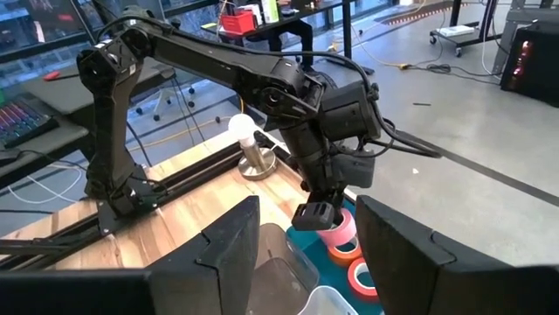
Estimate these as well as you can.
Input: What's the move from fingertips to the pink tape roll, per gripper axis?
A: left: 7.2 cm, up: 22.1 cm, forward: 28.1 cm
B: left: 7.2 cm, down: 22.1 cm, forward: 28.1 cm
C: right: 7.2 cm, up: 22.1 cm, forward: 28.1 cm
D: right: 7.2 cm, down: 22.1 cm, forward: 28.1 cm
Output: D
